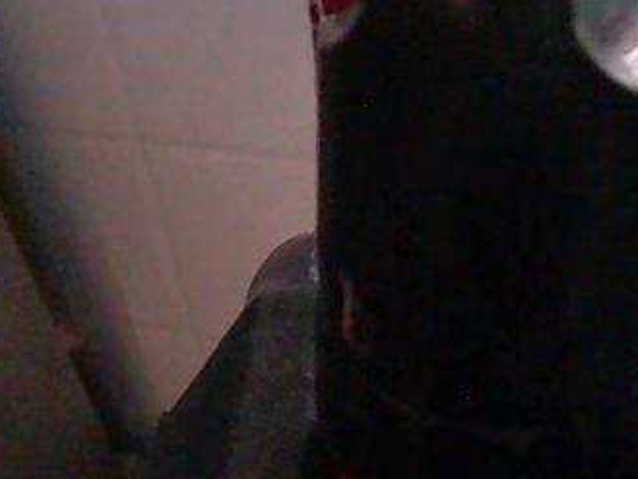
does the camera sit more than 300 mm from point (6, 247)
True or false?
true
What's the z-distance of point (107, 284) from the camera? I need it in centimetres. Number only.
84.2
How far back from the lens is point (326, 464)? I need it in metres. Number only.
0.062
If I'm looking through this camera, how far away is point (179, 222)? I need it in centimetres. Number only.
74.4
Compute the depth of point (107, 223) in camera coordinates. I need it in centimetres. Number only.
78.4
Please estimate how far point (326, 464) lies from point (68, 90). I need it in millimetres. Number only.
676
